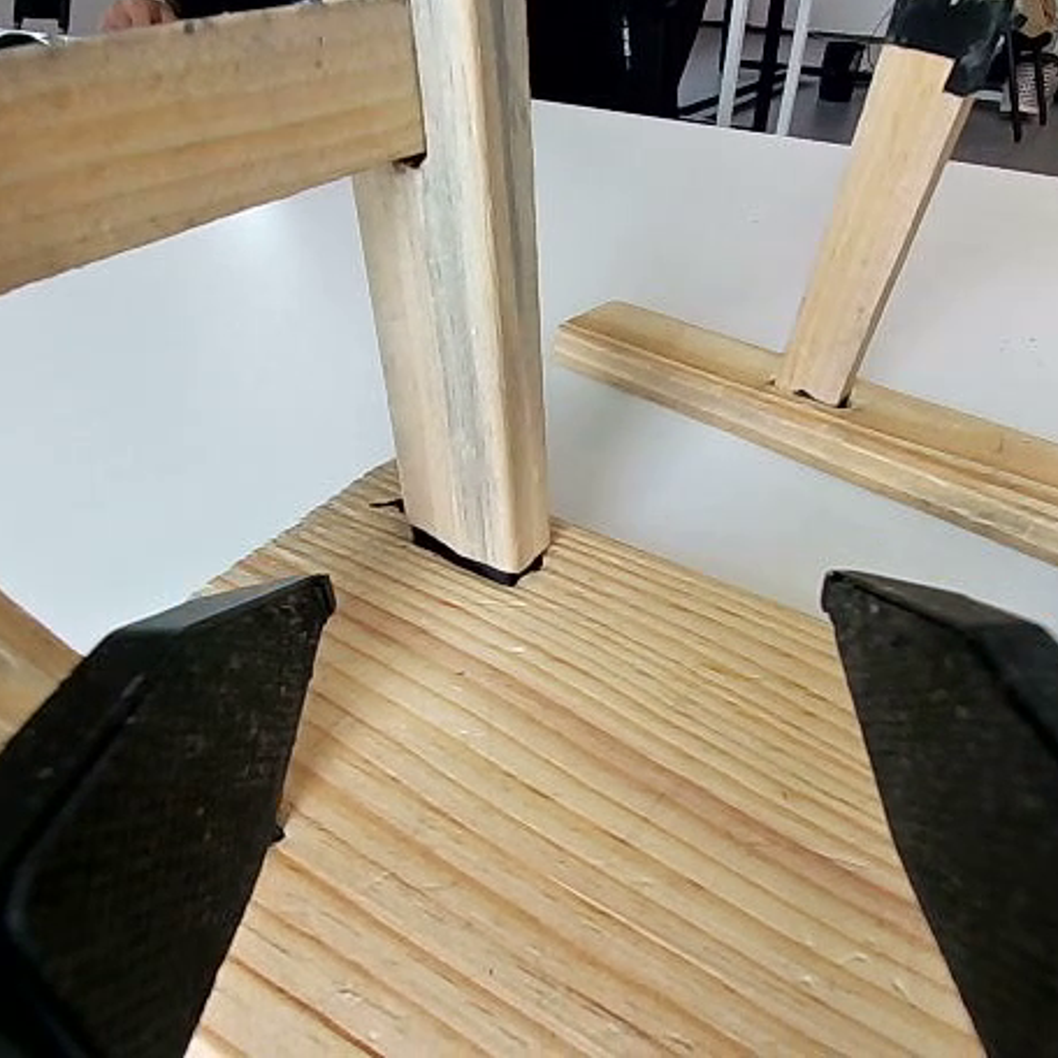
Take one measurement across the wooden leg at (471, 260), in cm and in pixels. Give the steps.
Physical size ≈ 3.7 cm
Edge pixels: (368, 265), (535, 257)
Apparent size = √((535 − 368)² + (265 − 257)²) = 167 px
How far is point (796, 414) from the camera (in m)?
0.257
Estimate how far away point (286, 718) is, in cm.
8.6
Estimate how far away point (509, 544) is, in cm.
17.5
